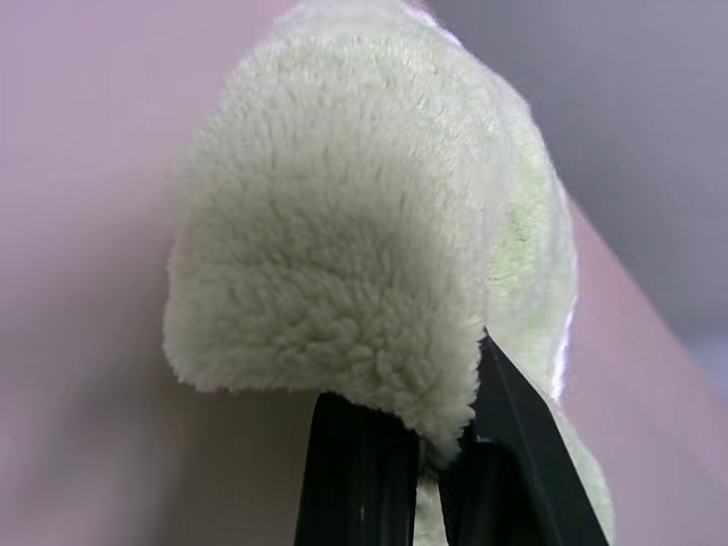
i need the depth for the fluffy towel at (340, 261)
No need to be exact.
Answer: It's roughly 6 cm from the lens.
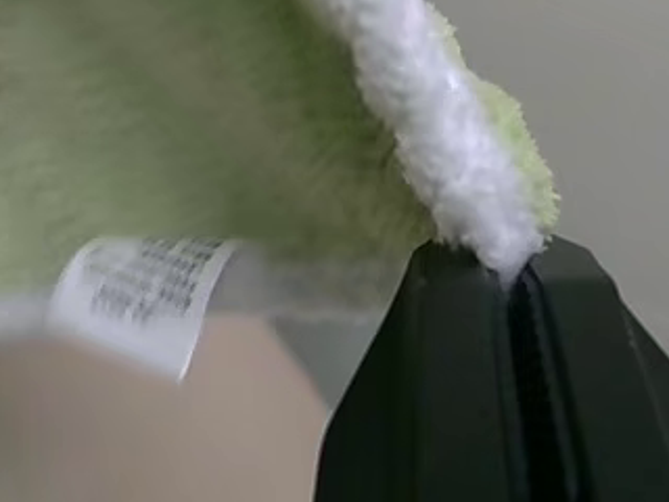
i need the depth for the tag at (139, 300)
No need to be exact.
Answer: It's roughly 11 cm from the lens.
